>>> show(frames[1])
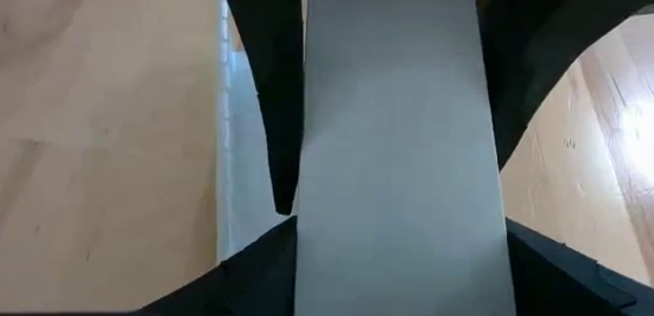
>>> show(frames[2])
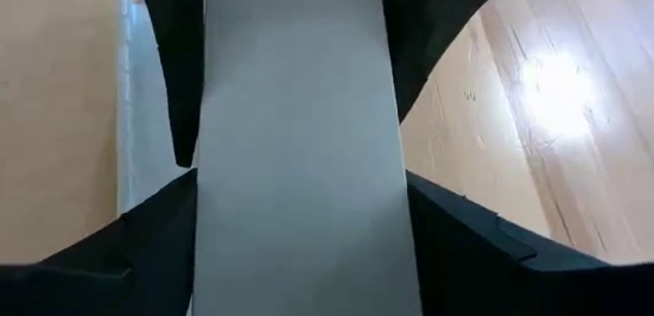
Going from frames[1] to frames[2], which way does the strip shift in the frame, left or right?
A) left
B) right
A
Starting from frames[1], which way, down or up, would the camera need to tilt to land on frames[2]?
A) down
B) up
A
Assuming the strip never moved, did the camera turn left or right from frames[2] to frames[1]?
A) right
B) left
B
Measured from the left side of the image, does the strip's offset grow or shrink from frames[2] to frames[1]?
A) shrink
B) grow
B
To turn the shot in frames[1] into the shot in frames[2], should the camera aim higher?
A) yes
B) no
B
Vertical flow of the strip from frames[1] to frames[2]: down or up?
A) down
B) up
B
